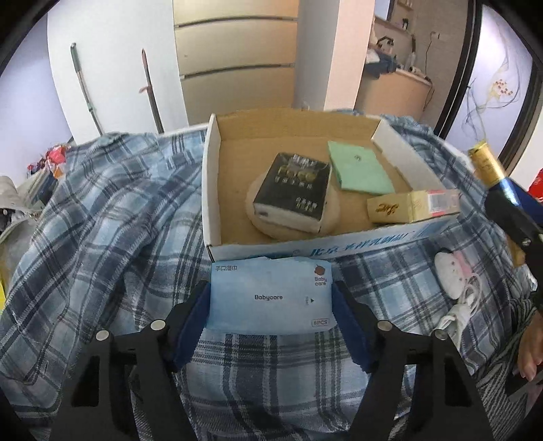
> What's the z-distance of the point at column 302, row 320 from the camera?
107 mm
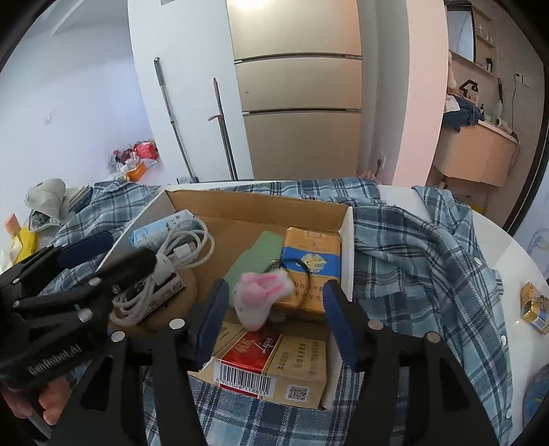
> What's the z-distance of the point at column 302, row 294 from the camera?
157 mm
